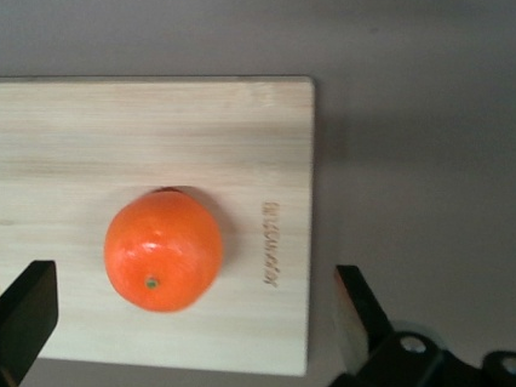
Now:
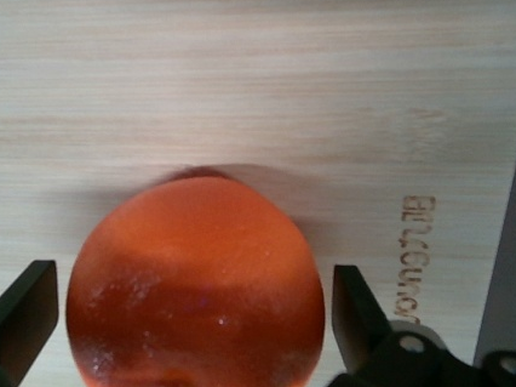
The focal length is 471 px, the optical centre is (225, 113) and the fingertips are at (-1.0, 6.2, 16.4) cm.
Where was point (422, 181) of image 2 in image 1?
[270, 195]
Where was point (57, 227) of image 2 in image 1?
[93, 218]
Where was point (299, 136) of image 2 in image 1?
[214, 173]
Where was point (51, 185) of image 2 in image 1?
[92, 195]
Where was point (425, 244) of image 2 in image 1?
[276, 227]
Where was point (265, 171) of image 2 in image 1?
[199, 189]
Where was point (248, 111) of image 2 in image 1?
[190, 160]
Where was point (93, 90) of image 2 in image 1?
[118, 149]
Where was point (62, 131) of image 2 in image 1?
[100, 168]
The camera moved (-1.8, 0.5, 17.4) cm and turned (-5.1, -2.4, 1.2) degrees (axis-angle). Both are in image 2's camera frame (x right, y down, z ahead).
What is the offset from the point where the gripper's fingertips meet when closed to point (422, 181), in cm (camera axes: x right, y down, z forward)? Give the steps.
Same point in image 1: (270, 195)
Lens distortion: small
Without the rotation = (270, 195) rotated by (5.1, 2.4, -1.2) degrees = (291, 151)
Disparity in x = 291 - 422 = -131 px
Pixels from centre = 291 - 225 = 66 px
Depth = (focal length * move right - pixels from centre * move ahead) / disparity = (471 * (-1.8) - 66 * 17.4) / (-131) = (-847.8 - 1148.4) / (-131) = -1996.2 / (-131) = 15.2 cm
Right of the camera = (x - centre x) * depth / focal length = (422 - 225) * 15.2 / 471 = 6.4 cm
Down from the camera = (y - centre y) * depth / focal length = (181 - 113) * 15.2 / 471 = 2.2 cm
From the fingertips = (right, down, depth) - fingertips = (6.4, 2.2, 15.2) - (-1.0, 6.2, 16.4) = (7.4, -4.0, -1.2) cm
Would closing now pinch that exact spot? no
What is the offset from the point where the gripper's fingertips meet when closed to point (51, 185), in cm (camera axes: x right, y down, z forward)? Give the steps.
Same point in image 1: (92, 195)
Lens distortion: small
Without the rotation = (92, 195) rotated by (5.1, 2.4, -1.2) degrees = (116, 154)
Disparity in x = 116 - 51 = 65 px
Pixels from centre = 116 - 225 = -109 px
Depth = (focal length * move right - pixels from centre * move ahead) / disparity = (471 * (-1.8) - (-109) * 17.4) / 65 = (-847.8 - (-1896.6)) / 65 = 1048.8 / 65 = 16.1 cm
Right of the camera = (x - centre x) * depth / focal length = (51 - 225) * 16.1 / 471 = -5.9 cm
Down from the camera = (y - centre y) * depth / focal length = (185 - 113) * 16.1 / 471 = 2.5 cm
From the fingertips = (right, down, depth) - fingertips = (-5.9, 2.5, 16.1) - (-1.0, 6.2, 16.4) = (-4.9, -3.7, -0.3) cm
Would closing now pinch that exact spot? no
